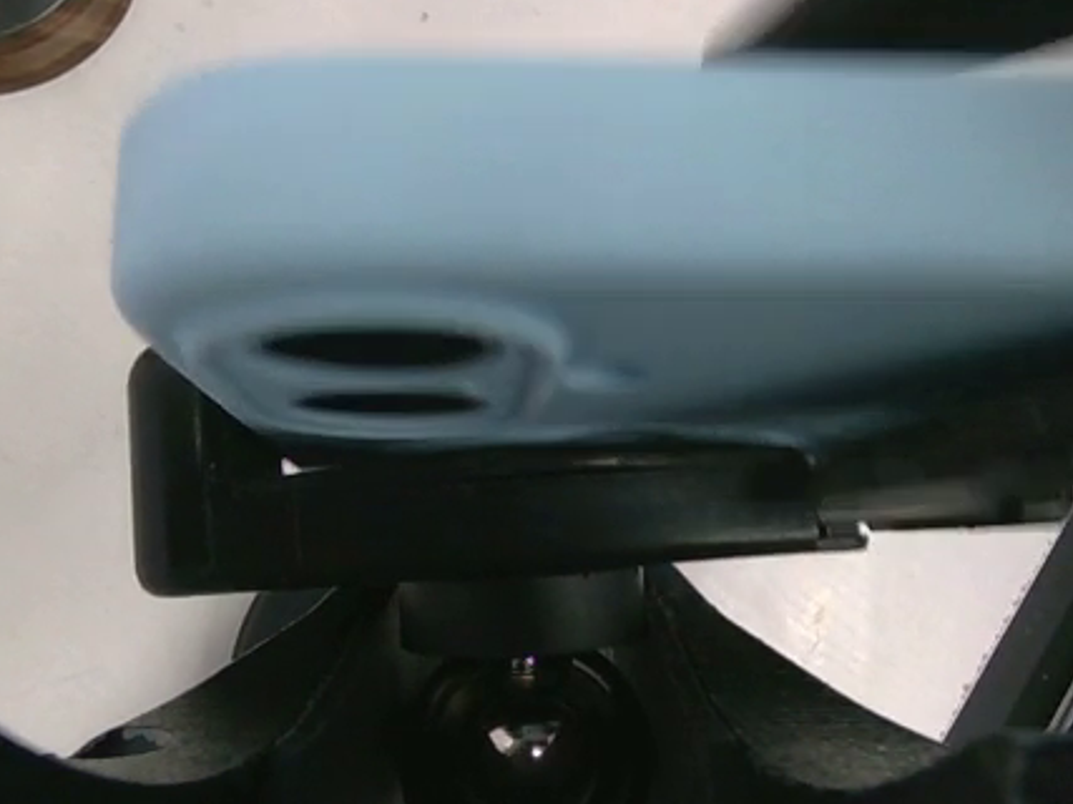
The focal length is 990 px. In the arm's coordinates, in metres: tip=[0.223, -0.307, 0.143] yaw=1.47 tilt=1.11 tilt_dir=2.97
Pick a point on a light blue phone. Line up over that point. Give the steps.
Light blue phone: pixel (418, 249)
Where the gripper would land: (517, 553)
Gap right in the picture ≈ -0.020 m
Gap up in the picture ≈ 0.004 m
Picture right, in the arm's axes = (cos(yaw), sin(yaw)) = (cos(1.47), sin(1.47)) = (0.101, 0.995)
Picture up, in the arm's axes = (-sin(yaw), cos(yaw)) = (-0.995, 0.101)
Move = gap right × picture right + gap up × picture up = -0.020 × (0.101, 0.995) + 0.004 × (-0.995, 0.101) = (-0.006, -0.019) m
Goal = tip + move = (0.223, -0.307) + (-0.006, -0.019) = (0.217, -0.326) m
Distance to move = √((-0.006)² + (-0.019)²) = 0.01992 m
Already lined up (within 0.02 m)? 0.01992 < 0.02, so yes
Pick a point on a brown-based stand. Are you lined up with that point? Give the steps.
Brown-based stand: pixel (46, 46)
Where the gripper would land: (517, 553)
Gap right in the picture ≈ -0.121 m
Gap up in the picture ≈ 0.158 m
Picture right, in the arm's axes = (cos(yaw), sin(yaw)) = (cos(1.47), sin(1.47)) = (0.101, 0.995)
Picture up, in the arm's axes = (-sin(yaw), cos(yaw)) = (-0.995, 0.101)
Move = gap right × picture right + gap up × picture up = -0.121 × (0.101, 0.995) + 0.158 × (-0.995, 0.101) = (-0.169, -0.104) m
Goal = tip + move = (0.223, -0.307) + (-0.169, -0.104) = (0.054, -0.411) m
Distance to move = √((-0.169)² + (-0.104)²) = 0.198 m
Lined up (within 0.02 m)? 0.198 ≥ 0.02, so no
